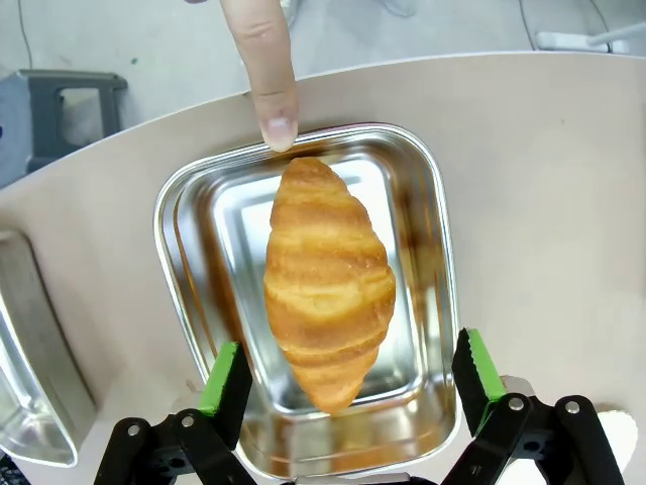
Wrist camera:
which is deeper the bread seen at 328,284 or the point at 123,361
The farther one is the point at 123,361.
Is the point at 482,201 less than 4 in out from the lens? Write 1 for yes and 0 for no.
0
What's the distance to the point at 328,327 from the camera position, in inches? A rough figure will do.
It's roughly 6 in from the lens.
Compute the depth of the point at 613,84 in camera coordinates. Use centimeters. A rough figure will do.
About 17 cm.
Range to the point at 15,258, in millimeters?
The point at 15,258 sits about 175 mm away.
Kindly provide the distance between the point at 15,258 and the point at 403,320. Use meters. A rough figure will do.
It's about 0.26 m.
